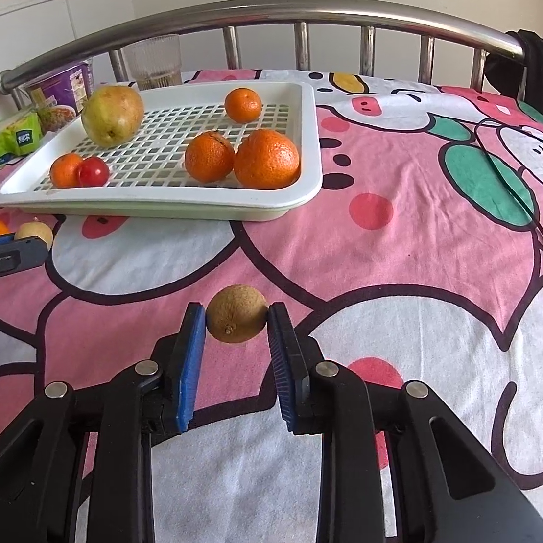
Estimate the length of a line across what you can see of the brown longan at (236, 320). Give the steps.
Actual size ≈ 2.5 cm
Edge pixels: (236, 284), (236, 343)
Size in the image = 343 − 284 = 59 px
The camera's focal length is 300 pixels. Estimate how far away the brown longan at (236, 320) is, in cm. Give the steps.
Depth = focal length × actual size / size in the image = 300 × 2.5 / 59 = 12.7 cm
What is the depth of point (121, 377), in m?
0.072
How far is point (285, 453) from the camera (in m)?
0.104
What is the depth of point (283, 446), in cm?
10.6
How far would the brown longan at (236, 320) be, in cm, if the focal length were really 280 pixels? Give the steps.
Depth = focal length × actual size / size in the image = 280 × 2.5 / 59 = 11.9 cm
